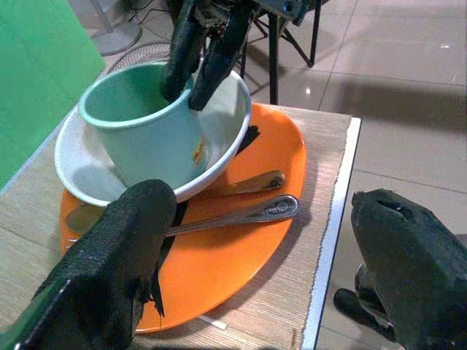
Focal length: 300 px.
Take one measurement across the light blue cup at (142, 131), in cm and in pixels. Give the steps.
Physical size ≈ 6.9 cm
Edge pixels: (108, 154), (187, 102)
Apparent size = √((187 − 108)² + (154 − 102)²) = 95 px
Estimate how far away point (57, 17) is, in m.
0.34
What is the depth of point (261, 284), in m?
0.22
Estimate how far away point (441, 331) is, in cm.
6.2
